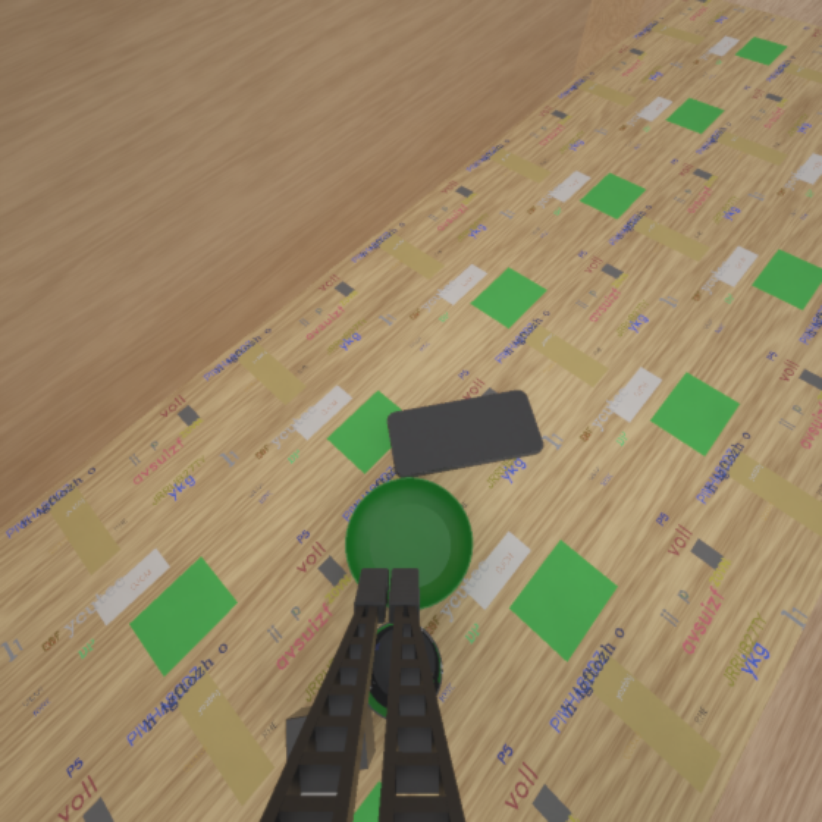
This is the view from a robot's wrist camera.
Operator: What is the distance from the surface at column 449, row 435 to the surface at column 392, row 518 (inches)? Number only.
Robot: 4
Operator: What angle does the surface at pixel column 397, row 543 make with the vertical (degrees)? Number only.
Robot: 90
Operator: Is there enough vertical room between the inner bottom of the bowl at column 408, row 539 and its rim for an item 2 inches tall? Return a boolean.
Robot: false
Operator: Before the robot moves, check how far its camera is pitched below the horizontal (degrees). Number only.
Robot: 64
